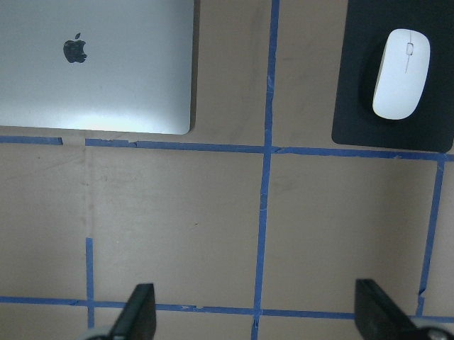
**Distance the end effector must still advance to draw even with the white mouse at (404, 66) in millimeters? Just the number.**
267

**Horizontal and vertical move so the jaws point at the white mouse at (404, 66) in millimeters? Just the number. Count right and down as positive.**
205, -157

**By how much should the gripper move forward to bring its tips level with the silver-grey notebook at (104, 65) in millimeters? Just the number.**
289

**Horizontal alignment with the silver-grey notebook at (104, 65) requires moving which way, left or right?**
left

